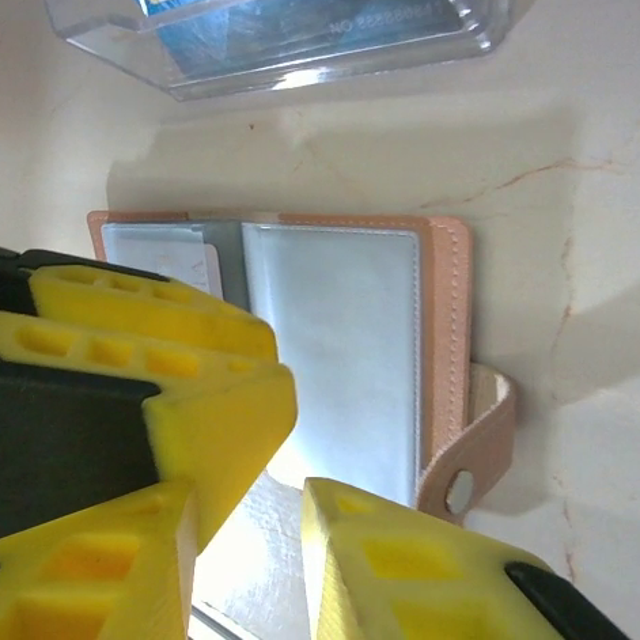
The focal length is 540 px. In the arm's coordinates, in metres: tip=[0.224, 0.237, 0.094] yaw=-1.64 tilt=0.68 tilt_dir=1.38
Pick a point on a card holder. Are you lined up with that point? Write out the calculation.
Card holder: pixel (328, 341)
Where the gripper would land if lowered straight down: (418, 356)
Error right in the image: about -0.027 m
Error up in the image: about -0.002 m
Image right, in the arm's axes = (cos(yaw), sin(yaw)) = (cos(-1.64), sin(-1.64)) = (-0.069, -0.998)
Image up, in the arm's axes = (-sin(yaw), cos(yaw)) = (0.998, -0.069)
Move = error right * image right + error up * image up = -0.027 * (-0.069, -0.998) + (-0.002) * (0.998, -0.069) = (0.000, 0.027) m
New position = tip + move = (0.224, 0.237) + (0.000, 0.027) = (0.224, 0.264) m
Length of the move = sqrt(0.000^2 + 0.027^2) = 0.027 m
Lined up (within 0.02 m)? 0.027 >= 0.02, so no
